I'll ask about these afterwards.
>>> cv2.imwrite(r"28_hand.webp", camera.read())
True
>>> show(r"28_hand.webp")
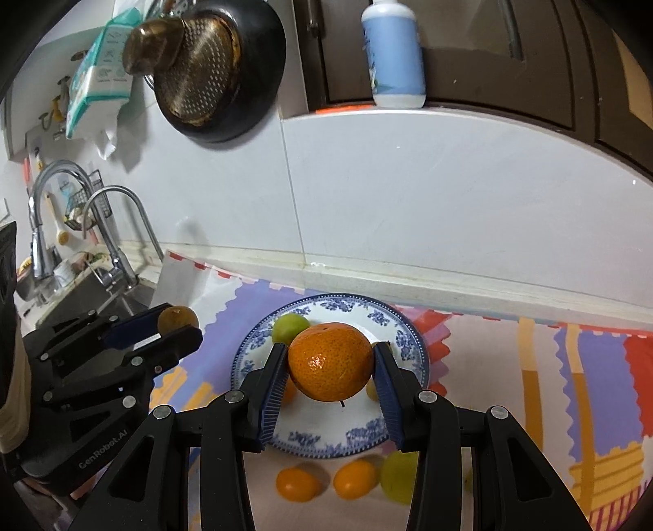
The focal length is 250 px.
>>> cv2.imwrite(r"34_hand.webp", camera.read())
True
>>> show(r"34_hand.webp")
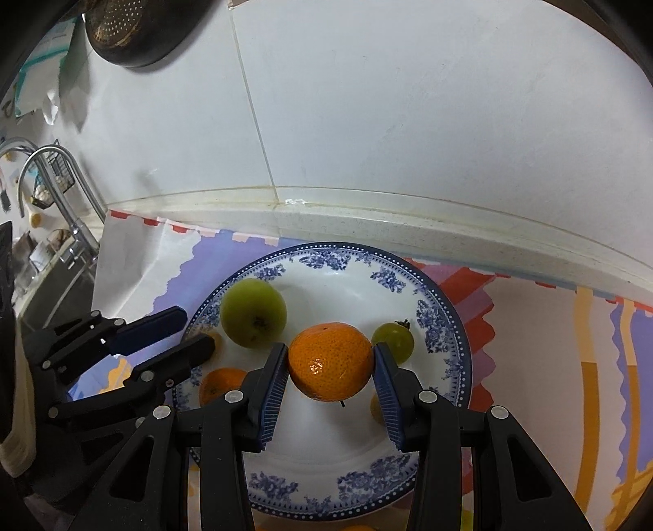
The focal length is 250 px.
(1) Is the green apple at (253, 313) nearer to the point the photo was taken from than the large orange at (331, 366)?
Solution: no
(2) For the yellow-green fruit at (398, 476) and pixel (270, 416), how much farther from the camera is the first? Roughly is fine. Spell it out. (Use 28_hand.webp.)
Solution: six centimetres
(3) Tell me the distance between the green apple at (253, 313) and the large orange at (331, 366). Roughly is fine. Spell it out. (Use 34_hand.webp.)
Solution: eight centimetres
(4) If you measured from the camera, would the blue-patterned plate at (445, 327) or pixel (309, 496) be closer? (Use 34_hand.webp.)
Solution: pixel (309, 496)
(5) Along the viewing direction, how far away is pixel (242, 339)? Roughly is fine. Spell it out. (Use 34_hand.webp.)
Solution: sixteen centimetres
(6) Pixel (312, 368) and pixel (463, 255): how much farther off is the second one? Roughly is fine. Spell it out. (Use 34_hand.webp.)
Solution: nine centimetres
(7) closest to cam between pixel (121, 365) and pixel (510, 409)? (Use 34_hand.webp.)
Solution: pixel (510, 409)
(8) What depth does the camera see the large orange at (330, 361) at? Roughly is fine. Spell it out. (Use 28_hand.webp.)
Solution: ten centimetres
